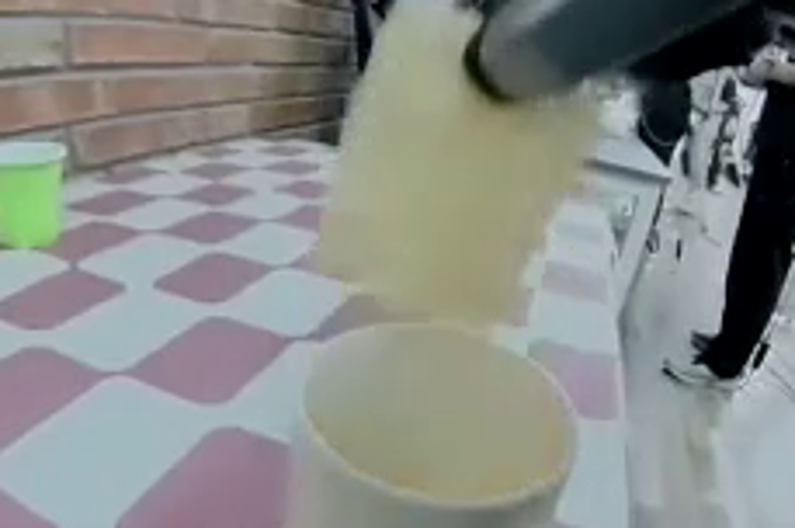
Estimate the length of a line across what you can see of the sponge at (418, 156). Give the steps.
True size ≈ 6.8 cm
Edge pixels: (345, 124), (554, 218)
Apparent size = √((554 − 345)² + (218 − 124)²) = 229 px
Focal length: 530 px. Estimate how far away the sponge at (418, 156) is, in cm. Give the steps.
Distance from the camera = focal length × true size / apparent size = 530 × 6.8 / 229 = 15.7 cm
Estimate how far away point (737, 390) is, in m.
1.938
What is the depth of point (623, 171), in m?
1.380
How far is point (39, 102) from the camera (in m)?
0.478
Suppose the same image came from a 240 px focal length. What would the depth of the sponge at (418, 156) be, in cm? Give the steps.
Distance from the camera = focal length × true size / apparent size = 240 × 6.8 / 229 = 7.1 cm
